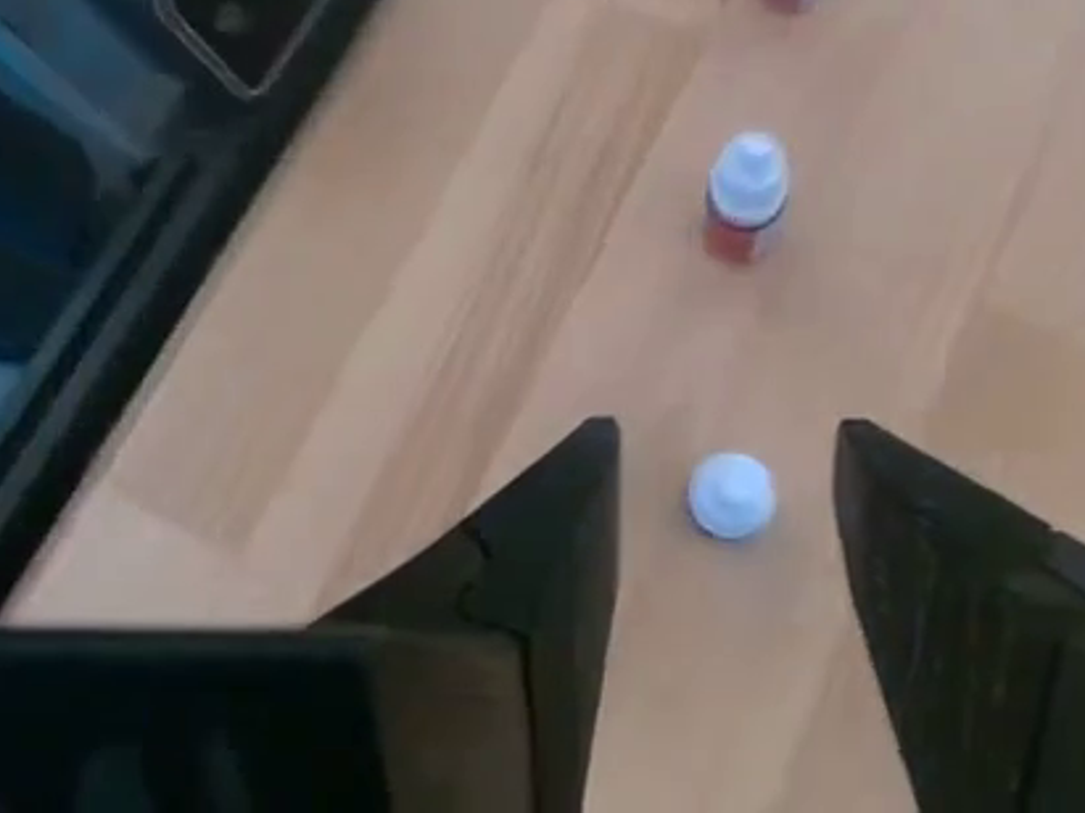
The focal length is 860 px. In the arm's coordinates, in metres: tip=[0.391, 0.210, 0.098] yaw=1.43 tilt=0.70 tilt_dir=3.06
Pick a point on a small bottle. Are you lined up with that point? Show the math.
Small bottle: at (751, 175)
Going straight down, the gripper lands at: (714, 535)
Error right in the picture ≈ 0.009 m
Error up in the picture ≈ 0.076 m
Picture right, in the arm's axes = (cos(yaw), sin(yaw)) = (cos(1.43), sin(1.43)) = (0.140, 0.990)
Picture up, in the arm's axes = (-sin(yaw), cos(yaw)) = (-0.990, 0.140)
Move = error right * picture right + error up * picture up = 0.009 * (0.140, 0.990) + 0.076 * (-0.990, 0.140) = (-0.074, 0.020) m
Target = tip + move = (0.391, 0.210) + (-0.074, 0.020) = (0.317, 0.230) m
Distance to move = sqrt((-0.074)^2 + 0.020^2) = 0.077 m
Lined up (within 0.02 m)? 0.077 >= 0.02, so no
